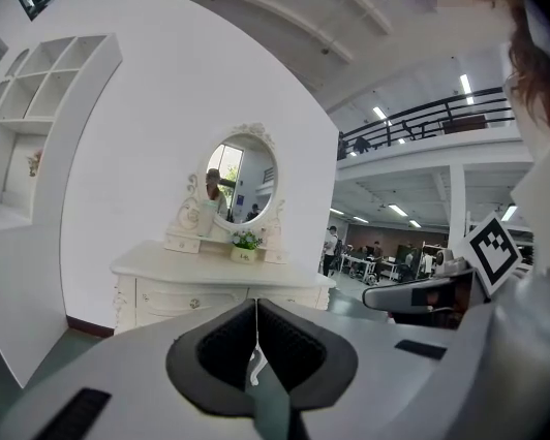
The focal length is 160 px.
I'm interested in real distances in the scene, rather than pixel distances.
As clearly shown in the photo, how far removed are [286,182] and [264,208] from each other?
0.799 ft

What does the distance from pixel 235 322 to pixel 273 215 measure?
3.117 feet

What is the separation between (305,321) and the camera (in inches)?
2.86

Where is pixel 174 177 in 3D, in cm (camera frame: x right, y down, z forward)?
(-55.8, -24.7, 75.3)

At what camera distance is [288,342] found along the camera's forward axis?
7.0cm

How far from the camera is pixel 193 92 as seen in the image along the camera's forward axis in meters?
0.74

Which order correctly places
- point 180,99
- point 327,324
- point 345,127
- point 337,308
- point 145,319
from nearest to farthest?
point 327,324, point 145,319, point 180,99, point 337,308, point 345,127

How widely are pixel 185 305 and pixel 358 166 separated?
3853 mm

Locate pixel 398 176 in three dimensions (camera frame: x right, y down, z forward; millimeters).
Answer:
(2509, -887, 2732)

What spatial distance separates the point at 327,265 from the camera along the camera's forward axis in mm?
4282

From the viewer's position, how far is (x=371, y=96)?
11.570ft

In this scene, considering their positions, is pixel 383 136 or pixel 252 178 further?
pixel 383 136

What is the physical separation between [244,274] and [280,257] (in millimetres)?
366

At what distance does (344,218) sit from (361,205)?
0.75 meters

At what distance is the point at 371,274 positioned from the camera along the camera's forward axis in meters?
5.12

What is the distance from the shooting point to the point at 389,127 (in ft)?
9.02

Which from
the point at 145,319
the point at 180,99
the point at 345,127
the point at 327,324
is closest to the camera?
the point at 327,324

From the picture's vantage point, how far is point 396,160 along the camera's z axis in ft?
8.33

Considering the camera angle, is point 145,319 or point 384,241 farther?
point 384,241

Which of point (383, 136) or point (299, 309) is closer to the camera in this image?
point (299, 309)

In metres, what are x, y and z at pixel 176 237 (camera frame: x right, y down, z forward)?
(-0.461, 0.079, 0.644)

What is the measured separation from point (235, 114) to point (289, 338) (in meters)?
1.13

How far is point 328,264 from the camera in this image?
4.26 meters
